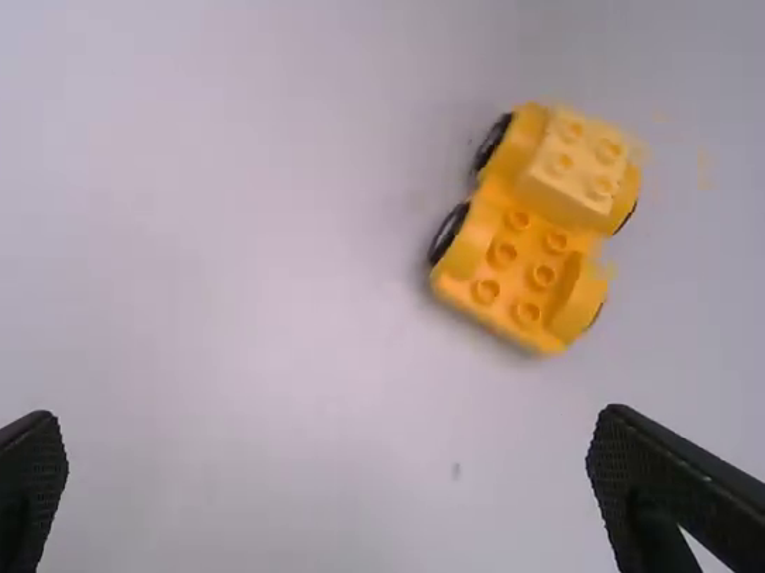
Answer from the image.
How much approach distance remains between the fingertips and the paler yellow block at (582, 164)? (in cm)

Close to 11.8 cm.

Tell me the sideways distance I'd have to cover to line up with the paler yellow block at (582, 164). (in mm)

About 91 mm to the right, I think.

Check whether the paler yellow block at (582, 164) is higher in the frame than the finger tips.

Yes.

